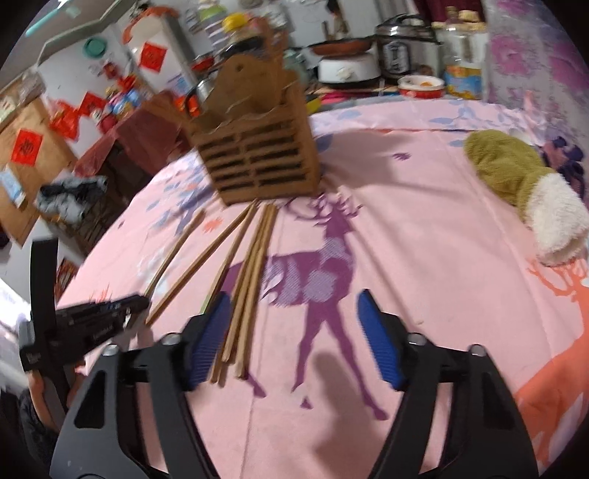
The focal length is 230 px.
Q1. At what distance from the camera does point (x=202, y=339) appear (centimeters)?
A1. 7.7 cm from the camera.

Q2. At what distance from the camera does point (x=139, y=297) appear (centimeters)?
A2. 21.5 cm from the camera.

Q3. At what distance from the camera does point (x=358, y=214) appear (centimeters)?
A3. 22.6 cm from the camera.

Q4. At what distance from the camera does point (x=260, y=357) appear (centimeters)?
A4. 15.3 cm from the camera.

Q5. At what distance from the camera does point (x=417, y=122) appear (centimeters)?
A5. 34.8 cm from the camera.

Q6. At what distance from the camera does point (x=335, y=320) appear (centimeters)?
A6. 15.9 cm from the camera.

